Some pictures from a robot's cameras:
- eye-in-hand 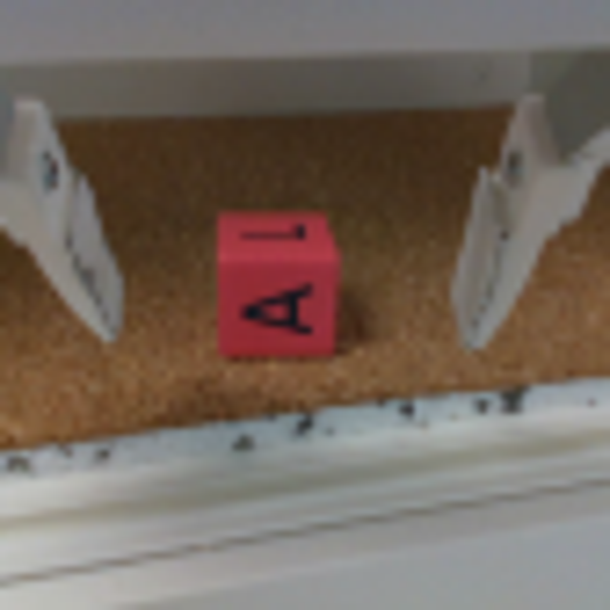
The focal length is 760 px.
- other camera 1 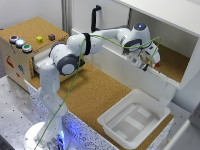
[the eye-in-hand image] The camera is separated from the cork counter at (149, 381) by 0.225 meters.
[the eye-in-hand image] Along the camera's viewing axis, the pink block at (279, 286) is 0.223 meters out.
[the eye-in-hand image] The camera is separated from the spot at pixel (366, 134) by 0.461 meters.
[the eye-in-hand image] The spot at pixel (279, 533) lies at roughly 0.194 meters from the camera.
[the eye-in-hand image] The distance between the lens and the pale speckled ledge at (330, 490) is 0.207 meters.
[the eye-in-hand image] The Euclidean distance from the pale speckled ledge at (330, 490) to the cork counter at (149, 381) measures 0.062 meters.
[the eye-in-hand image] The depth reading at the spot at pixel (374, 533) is 0.195 meters.
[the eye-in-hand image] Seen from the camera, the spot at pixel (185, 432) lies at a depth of 0.213 meters.
